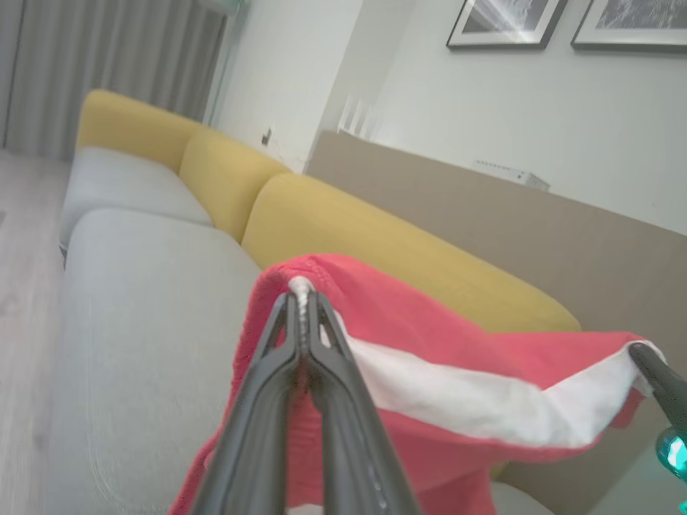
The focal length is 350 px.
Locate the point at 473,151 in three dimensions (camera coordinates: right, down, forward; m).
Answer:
(0.497, -0.411, 1.439)

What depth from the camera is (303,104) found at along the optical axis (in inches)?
72.45

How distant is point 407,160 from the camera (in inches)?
50.94

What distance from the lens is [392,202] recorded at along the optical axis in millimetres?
1313

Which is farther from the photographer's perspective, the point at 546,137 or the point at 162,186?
the point at 162,186

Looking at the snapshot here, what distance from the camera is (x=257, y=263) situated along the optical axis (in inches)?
51.91

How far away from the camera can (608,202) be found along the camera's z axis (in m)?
1.101

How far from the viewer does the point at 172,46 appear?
2810 mm

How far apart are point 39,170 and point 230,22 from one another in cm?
194.7

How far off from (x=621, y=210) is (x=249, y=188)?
1.261 metres

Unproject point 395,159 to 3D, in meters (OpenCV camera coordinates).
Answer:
(0.186, -0.361, 1.338)

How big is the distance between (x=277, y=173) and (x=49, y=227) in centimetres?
117.1

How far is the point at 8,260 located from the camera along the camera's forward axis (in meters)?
1.161

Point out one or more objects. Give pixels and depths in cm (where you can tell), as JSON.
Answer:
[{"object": "garment", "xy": [449, 336]}, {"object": "grey sofa seat", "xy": [142, 307], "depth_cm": 67.4}]

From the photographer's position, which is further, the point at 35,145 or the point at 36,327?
the point at 35,145

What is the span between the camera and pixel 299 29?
6.554ft

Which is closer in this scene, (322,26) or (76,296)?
(76,296)

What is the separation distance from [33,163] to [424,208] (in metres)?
2.784
